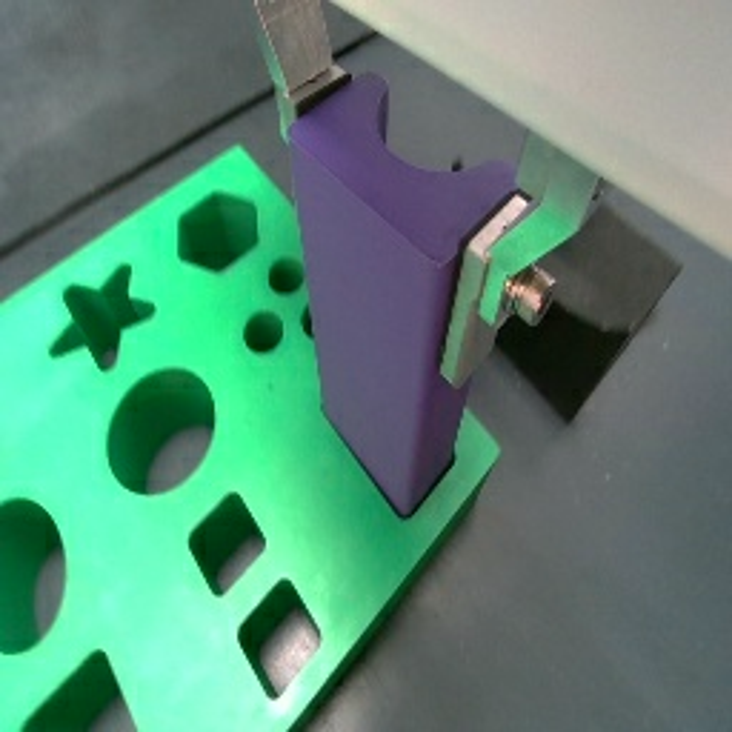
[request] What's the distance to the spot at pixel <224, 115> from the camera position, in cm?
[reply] 38.5 centimetres
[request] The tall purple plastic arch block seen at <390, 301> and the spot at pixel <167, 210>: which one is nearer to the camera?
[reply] the tall purple plastic arch block seen at <390, 301>
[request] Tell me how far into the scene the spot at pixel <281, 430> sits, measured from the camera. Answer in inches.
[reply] 8.6 inches
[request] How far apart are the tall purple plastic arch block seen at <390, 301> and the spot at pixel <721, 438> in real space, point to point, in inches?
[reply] 10.4 inches
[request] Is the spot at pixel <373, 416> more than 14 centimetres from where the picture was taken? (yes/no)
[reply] yes
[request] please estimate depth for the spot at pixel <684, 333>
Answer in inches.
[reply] 12.0 inches
